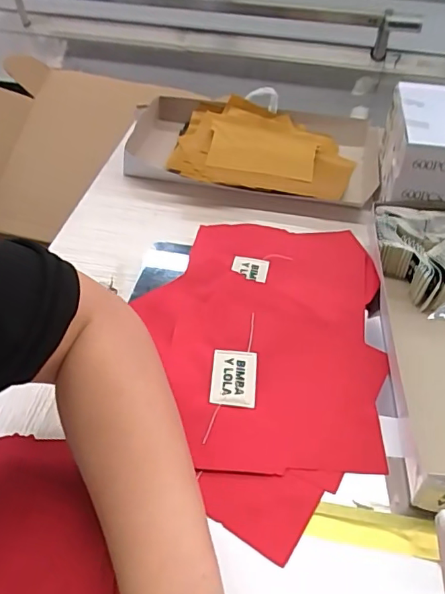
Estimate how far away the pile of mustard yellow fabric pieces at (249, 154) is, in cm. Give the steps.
Edge pixels: (185, 125), (347, 187)
Real span ≈ 23.4 cm
Span in the image = √((347 - 185)² + (187 - 125)²) = 173 px
Focal length ≈ 500 px
Depth = focal length · real span / span in the image = 500 · 23.4 / 173 = 67.6 cm
